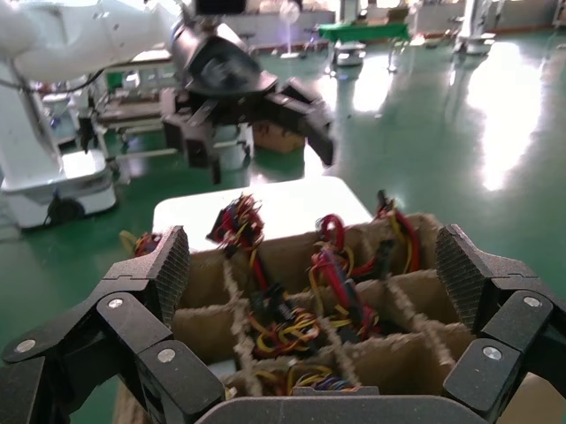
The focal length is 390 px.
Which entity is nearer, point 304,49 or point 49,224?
point 49,224

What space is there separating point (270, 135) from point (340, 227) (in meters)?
2.790

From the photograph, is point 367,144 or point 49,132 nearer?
point 49,132

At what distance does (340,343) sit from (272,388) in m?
0.080

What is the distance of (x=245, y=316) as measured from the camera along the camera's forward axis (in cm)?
41.6

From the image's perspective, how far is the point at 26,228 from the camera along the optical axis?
2399 millimetres

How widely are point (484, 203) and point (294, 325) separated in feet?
8.462

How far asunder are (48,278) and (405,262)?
2.032 m

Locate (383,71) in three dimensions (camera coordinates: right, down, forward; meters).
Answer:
(1.563, -2.197, 6.009)

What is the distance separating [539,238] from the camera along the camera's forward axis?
2222 mm

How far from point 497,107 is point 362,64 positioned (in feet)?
8.706

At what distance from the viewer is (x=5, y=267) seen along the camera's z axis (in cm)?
209.1

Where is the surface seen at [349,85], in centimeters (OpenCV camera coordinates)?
(91.7, -174.3, 530.8)

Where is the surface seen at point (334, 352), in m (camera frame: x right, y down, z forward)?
(0.051, 0.138, 0.376)

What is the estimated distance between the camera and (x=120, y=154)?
334.4 cm

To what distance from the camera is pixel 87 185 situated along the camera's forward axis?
2349 millimetres

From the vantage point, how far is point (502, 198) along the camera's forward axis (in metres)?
2.625

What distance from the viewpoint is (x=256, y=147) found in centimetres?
335.9

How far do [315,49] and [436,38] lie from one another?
2.466 metres

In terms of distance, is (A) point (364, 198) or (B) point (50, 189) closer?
(B) point (50, 189)

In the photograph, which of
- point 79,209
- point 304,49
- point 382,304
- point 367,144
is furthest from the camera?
point 304,49

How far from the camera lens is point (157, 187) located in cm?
284.1

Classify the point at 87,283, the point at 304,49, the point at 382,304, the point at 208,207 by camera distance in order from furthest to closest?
1. the point at 304,49
2. the point at 87,283
3. the point at 208,207
4. the point at 382,304
